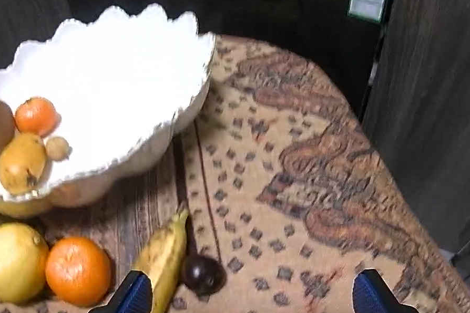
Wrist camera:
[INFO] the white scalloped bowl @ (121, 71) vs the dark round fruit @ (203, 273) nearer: the dark round fruit
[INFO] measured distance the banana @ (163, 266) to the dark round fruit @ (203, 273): 25 mm
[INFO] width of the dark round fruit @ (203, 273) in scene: 28 mm
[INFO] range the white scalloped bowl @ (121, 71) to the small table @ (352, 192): 279 mm
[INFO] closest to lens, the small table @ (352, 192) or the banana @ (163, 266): the banana
